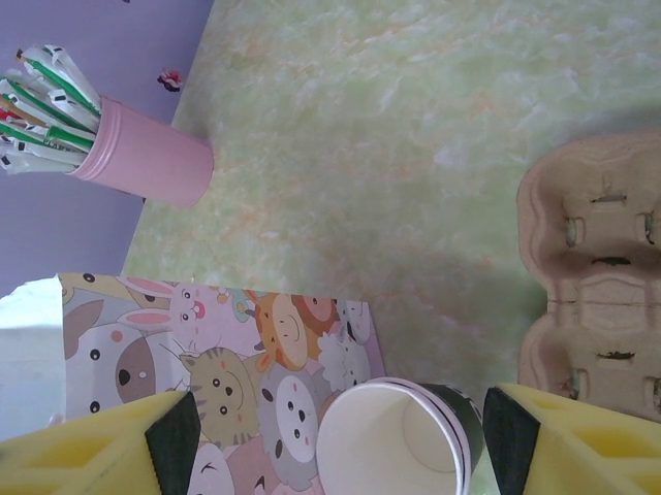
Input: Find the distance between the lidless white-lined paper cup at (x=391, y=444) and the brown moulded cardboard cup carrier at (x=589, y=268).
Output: The lidless white-lined paper cup at (x=391, y=444) and the brown moulded cardboard cup carrier at (x=589, y=268) are 7.5 inches apart.
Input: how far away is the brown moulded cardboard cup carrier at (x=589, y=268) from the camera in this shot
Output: The distance between the lens and the brown moulded cardboard cup carrier at (x=589, y=268) is 10.6 inches.
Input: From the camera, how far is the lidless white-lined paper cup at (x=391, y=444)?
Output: The distance from the camera to the lidless white-lined paper cup at (x=391, y=444) is 12.1 inches.
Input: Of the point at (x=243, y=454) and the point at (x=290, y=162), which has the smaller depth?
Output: Of the point at (x=243, y=454) and the point at (x=290, y=162), the lower depth value goes to the point at (x=243, y=454).
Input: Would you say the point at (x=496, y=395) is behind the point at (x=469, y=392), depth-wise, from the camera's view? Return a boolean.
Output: False
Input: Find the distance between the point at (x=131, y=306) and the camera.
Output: The point at (x=131, y=306) has a depth from the camera of 7.5 inches.
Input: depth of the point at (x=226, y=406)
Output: The camera is separated from the point at (x=226, y=406) by 8.3 inches.
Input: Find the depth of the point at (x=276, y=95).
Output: From where the picture was taken, the point at (x=276, y=95) is about 20.6 inches away.
